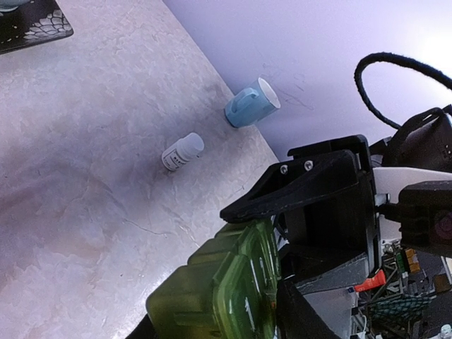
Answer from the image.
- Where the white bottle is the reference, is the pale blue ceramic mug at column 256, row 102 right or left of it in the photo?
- Right.
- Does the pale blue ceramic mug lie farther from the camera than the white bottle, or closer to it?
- Farther.
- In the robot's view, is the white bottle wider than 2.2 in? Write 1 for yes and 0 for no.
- 0
